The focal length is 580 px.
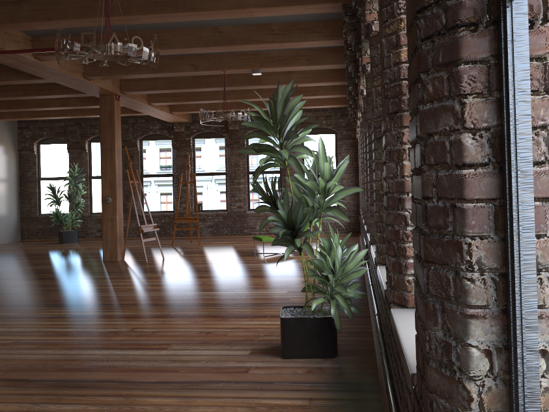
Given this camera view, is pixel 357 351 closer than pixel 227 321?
Yes

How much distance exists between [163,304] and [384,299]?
12.3 feet

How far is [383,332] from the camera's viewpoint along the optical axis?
3.68m

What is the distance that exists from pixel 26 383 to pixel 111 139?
7.26 m

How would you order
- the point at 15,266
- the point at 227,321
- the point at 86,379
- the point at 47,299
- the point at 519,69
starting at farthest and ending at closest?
the point at 15,266, the point at 47,299, the point at 227,321, the point at 86,379, the point at 519,69

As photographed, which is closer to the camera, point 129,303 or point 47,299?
point 129,303

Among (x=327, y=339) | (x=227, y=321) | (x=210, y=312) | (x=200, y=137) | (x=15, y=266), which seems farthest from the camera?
(x=200, y=137)

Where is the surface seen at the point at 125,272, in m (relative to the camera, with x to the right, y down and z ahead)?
(-2.37, 1.05, 9.29)

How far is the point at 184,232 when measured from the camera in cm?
1556

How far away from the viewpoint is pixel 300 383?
12.5 ft

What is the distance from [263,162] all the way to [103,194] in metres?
7.28

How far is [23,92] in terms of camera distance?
10892 mm

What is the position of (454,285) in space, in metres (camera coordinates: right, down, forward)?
(0.41, 0.18, 1.31)

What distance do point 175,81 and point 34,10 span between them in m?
4.40

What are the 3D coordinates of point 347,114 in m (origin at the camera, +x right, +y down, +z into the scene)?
(1.89, -2.37, 14.84)

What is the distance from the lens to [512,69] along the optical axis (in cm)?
119

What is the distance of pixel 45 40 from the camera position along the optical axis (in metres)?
7.70

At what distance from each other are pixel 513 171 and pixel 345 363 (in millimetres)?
3230

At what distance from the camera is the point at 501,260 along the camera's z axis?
4.12 feet

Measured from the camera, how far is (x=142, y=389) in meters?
3.79

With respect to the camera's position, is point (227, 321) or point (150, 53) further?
point (227, 321)

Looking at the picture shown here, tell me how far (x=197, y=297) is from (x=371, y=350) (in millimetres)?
2938

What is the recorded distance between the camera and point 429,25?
135cm
